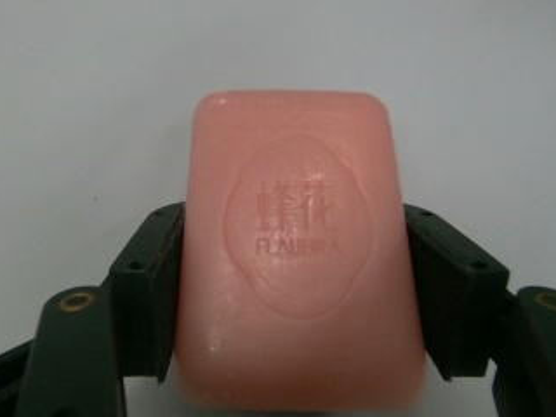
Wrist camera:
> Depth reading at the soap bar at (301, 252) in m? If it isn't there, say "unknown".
Around 0.072 metres
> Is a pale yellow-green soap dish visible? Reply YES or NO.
NO
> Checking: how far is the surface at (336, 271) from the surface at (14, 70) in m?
Around 0.140 metres
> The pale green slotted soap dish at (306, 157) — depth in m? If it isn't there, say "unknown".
unknown
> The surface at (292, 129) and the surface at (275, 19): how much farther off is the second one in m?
Around 0.065 metres
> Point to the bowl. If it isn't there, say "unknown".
unknown
